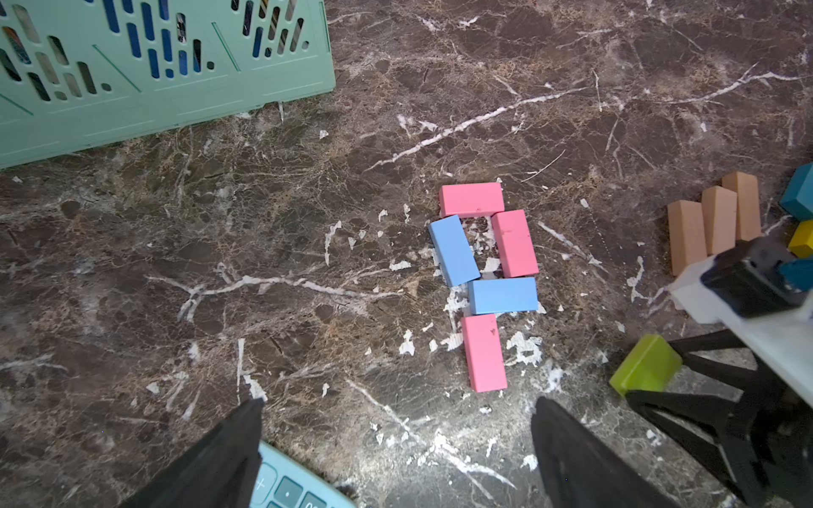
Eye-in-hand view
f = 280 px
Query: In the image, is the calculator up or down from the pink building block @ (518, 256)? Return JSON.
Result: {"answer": "down"}
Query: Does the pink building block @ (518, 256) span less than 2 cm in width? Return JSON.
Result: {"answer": false}
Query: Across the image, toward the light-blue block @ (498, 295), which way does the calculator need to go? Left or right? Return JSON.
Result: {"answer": "right"}
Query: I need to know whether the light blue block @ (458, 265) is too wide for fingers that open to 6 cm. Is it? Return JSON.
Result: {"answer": false}
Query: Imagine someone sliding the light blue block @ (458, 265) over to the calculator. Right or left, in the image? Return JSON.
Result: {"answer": "left"}
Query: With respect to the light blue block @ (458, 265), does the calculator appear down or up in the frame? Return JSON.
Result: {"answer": "down"}
